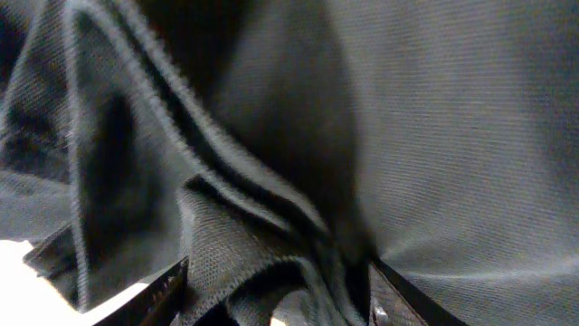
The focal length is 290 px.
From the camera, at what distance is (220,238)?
0.267 feet

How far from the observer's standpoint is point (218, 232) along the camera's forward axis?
0.271 ft

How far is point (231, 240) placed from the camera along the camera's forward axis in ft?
0.26

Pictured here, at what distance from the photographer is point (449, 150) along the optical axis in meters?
0.07

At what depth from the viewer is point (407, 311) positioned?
2.47 inches

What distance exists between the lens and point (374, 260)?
88 mm

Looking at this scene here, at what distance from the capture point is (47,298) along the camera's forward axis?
0.21 meters

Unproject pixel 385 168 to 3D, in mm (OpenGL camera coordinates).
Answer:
(28, -2, -82)

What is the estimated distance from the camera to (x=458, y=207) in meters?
0.08

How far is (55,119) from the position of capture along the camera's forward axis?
87 mm
